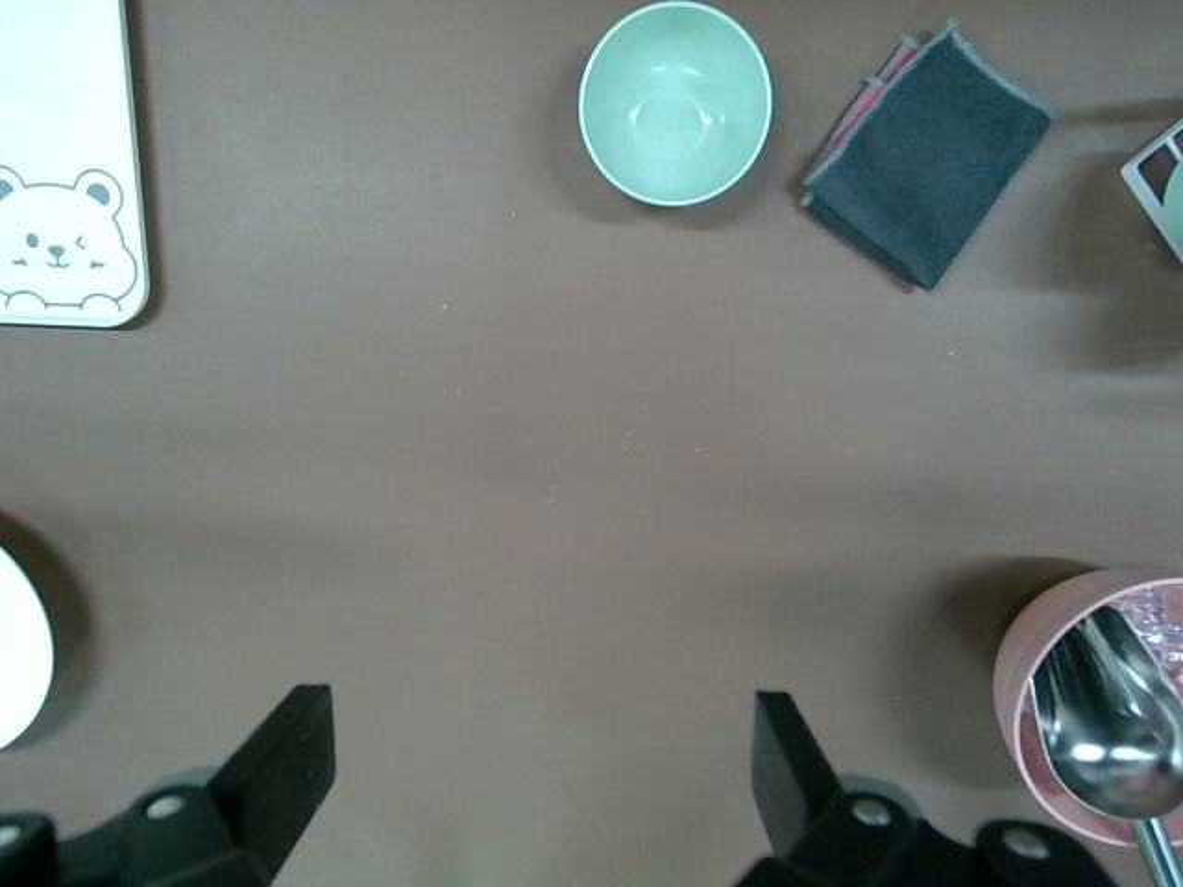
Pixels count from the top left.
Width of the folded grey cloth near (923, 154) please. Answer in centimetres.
Around 12.0cm.
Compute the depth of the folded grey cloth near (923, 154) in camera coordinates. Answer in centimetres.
Around 48.3cm.
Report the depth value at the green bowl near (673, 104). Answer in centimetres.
Around 48.7cm.
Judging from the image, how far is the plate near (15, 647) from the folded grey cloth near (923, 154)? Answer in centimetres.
Around 77.6cm.
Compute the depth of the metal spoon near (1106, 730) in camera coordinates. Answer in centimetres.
Around 50.1cm.
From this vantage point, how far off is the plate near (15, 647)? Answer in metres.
Around 0.563m.
